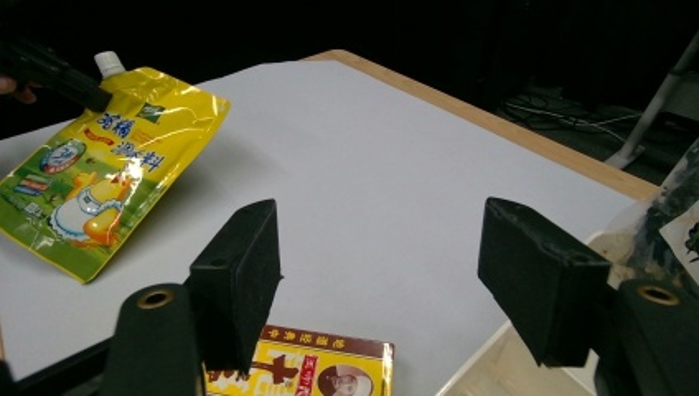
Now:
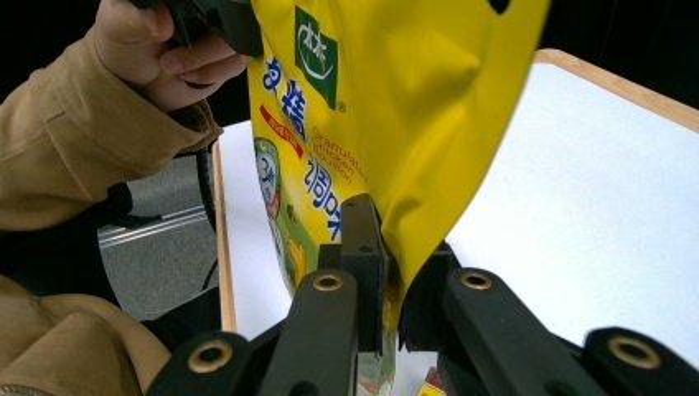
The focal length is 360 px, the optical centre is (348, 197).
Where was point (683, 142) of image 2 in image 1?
[423, 111]
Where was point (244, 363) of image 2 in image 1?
on the gripper
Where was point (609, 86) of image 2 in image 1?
[379, 76]
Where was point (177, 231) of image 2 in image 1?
out of view
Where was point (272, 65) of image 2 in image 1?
moved
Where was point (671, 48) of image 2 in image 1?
[442, 53]
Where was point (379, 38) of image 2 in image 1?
moved
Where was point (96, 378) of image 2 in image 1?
out of view
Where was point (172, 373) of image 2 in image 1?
on the gripper
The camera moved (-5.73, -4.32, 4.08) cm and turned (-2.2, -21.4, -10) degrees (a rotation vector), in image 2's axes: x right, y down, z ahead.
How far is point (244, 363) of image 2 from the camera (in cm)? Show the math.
Same point in image 1: it moves with the camera, so can't triangulate
Estimated depth ≈ 5.3 cm
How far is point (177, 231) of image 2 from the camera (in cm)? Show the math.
Same point in image 1: out of view, so can't triangulate
Estimated depth ≈ 135.2 cm
